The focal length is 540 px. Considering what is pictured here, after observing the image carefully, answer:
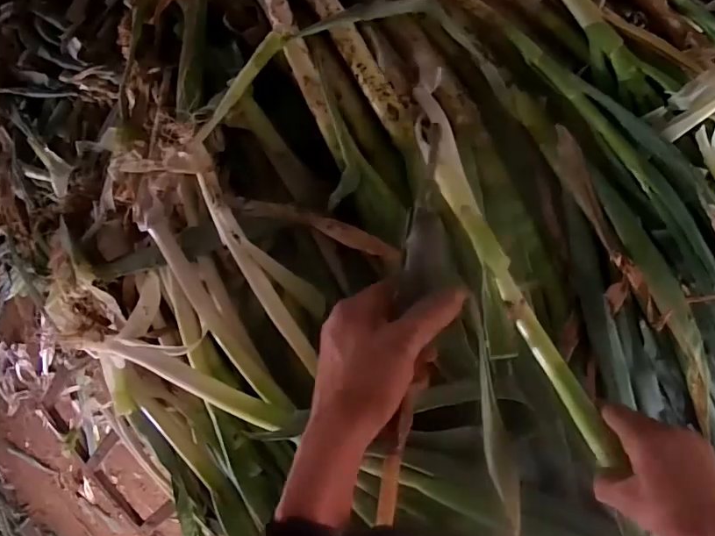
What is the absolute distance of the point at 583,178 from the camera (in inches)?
18.50

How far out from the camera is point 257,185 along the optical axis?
632 millimetres

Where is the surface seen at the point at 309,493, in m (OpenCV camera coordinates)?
(-0.033, 0.133, 0.305)

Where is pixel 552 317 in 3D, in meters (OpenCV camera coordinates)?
(0.192, 0.046, 0.508)

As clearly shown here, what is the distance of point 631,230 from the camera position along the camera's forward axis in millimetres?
453

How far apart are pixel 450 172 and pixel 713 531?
0.371m

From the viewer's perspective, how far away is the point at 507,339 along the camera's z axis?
16.84 inches

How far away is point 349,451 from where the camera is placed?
1.052 ft

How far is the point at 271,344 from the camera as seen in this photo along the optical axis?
63.2 centimetres

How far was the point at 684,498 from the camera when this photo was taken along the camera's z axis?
0.289 m

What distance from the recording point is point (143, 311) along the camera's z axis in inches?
24.76

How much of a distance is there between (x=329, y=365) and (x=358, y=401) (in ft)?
0.115

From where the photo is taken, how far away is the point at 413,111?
543mm

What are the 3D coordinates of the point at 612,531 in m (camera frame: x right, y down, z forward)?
(0.284, 0.298, 0.510)
